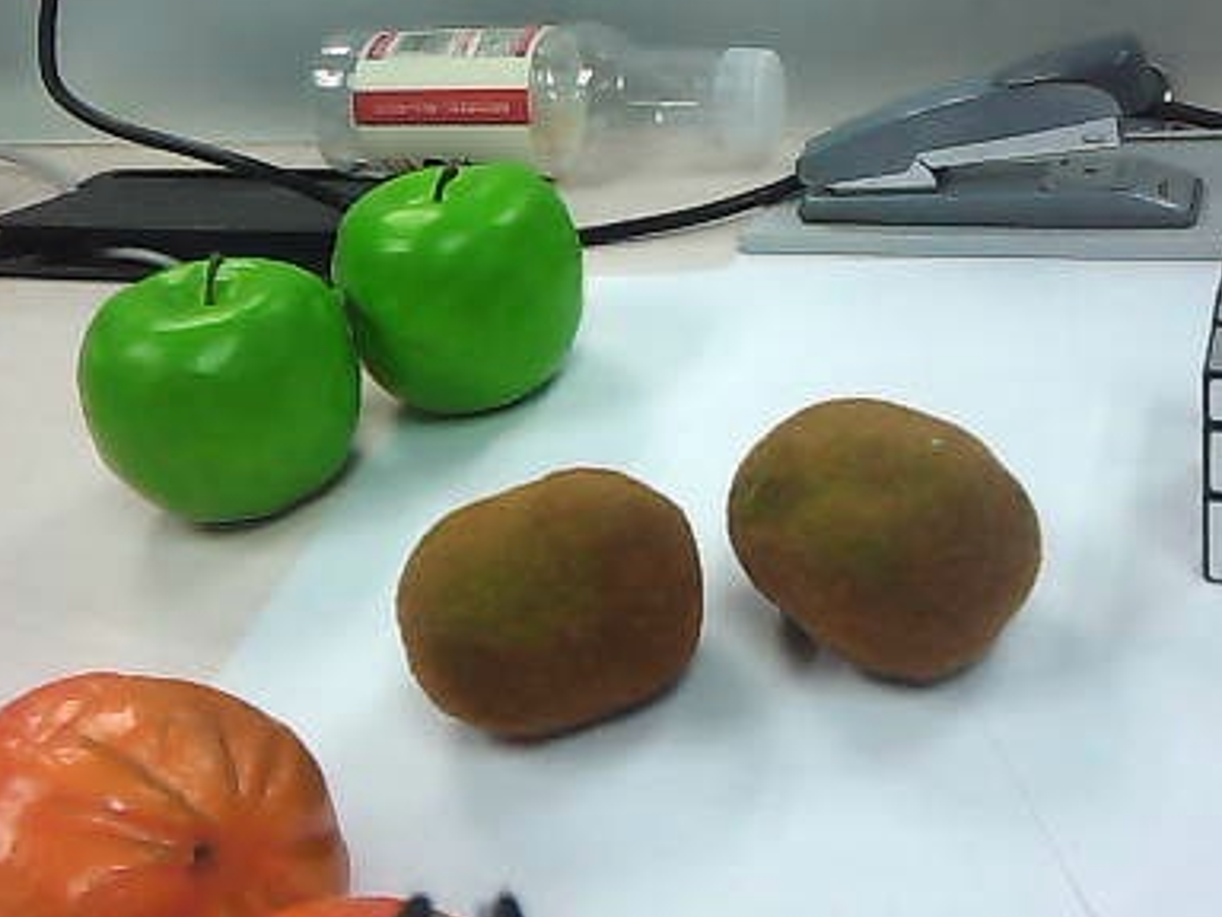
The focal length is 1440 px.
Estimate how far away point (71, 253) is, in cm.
64.6
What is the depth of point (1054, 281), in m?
0.471
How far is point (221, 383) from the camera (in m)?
0.401
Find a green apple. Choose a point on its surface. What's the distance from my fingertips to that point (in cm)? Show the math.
Where the fingertips would meet: at (459, 915), depth ≈ 9.6 cm
Green apple: at (217, 364), depth ≈ 40.1 cm
Forward = object depth − fingertip depth = 40.1 − 9.6 = 30.5 cm
Right of the fingertips ≈ -9.5 cm
Down from the fingertips ≈ -3.4 cm
Straight-line distance = √(forward² + right² + down²) = √(30.5² + (-9.5)² + (-3.4)²) = 32.1 cm
